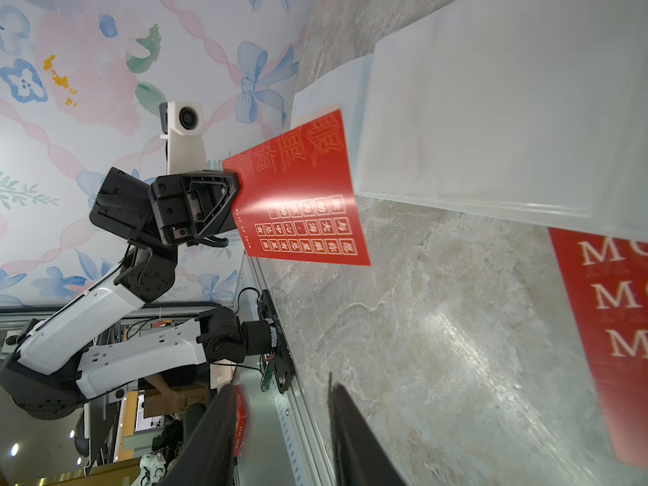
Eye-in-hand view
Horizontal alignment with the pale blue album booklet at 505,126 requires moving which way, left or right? Easy: right.
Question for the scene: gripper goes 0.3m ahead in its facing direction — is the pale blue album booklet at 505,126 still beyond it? No.
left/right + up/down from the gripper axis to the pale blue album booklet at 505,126 You'd move 0.151m right and 0.071m up.
